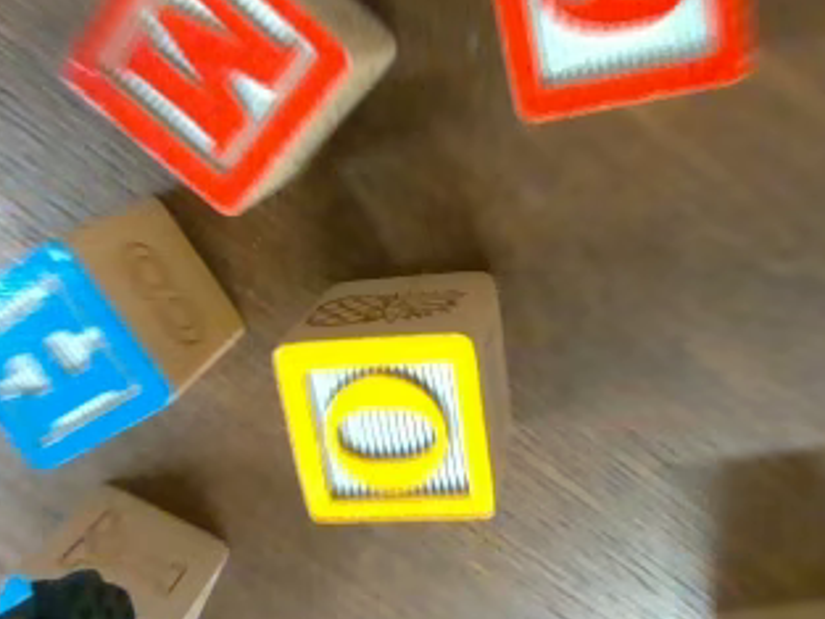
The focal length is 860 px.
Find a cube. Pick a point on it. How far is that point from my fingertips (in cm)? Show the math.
Where the fingertips would meet: at (499, 615), depth ≈ 9.5 cm
Cube: at (88, 333), depth ≈ 12.8 cm
Forward = object depth - fingertip depth = 12.8 - 9.5 = 3.3 cm
Right of the fingertips ≈ -6.2 cm
Down from the fingertips ≈ -3.1 cm
Distance = √(forward² + right² + down²) = √(3.3² + (-6.2)² + (-3.1)²) = 7.7 cm
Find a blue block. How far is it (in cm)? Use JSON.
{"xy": [35, 341], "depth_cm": 13.0}
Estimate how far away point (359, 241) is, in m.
0.15
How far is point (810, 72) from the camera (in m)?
0.13
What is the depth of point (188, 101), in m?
0.12
